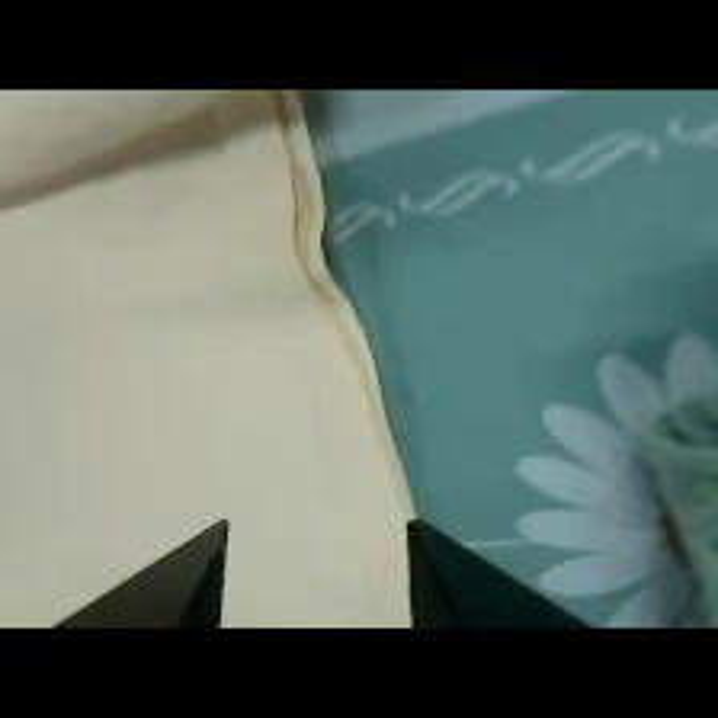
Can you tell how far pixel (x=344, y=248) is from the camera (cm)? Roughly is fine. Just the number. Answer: 23
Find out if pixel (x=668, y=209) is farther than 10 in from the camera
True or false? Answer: false
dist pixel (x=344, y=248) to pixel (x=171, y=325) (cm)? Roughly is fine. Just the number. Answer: 7
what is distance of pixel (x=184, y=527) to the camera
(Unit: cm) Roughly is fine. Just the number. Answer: 30
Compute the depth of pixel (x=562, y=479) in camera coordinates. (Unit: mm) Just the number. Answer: 230
